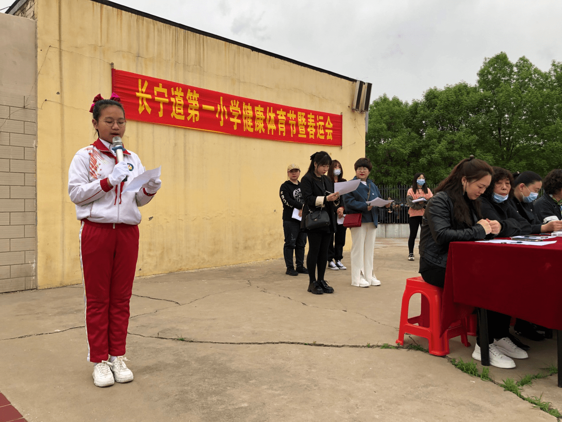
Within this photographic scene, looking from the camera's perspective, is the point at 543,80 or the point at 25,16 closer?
the point at 25,16

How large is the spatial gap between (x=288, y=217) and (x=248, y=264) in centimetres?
153

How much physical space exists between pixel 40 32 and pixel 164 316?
406 centimetres

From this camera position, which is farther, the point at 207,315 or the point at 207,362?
the point at 207,315

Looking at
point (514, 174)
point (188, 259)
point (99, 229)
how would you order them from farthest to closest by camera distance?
point (188, 259), point (514, 174), point (99, 229)

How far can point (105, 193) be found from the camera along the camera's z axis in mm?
2746

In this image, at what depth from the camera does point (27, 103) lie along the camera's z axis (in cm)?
563

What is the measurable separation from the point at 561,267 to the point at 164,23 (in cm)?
654

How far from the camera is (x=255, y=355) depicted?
337 centimetres

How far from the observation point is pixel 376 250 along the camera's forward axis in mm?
10547

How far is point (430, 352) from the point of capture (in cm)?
342

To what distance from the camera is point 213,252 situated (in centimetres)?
770

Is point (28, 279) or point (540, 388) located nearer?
point (540, 388)

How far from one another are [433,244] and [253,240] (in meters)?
5.22

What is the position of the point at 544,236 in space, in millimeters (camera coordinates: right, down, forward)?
(2217, 218, 3715)

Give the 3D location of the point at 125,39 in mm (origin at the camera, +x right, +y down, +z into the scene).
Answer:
(-2307, -2547, 6555)

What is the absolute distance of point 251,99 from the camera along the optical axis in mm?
8352

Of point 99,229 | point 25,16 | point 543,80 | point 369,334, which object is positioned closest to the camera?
point 99,229

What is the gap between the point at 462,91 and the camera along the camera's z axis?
2853 centimetres

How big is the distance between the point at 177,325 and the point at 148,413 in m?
1.73

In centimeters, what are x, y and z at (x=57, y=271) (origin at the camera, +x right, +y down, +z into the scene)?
(-298, 81, 589)

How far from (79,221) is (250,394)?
4.43 metres

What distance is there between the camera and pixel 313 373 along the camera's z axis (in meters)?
3.03
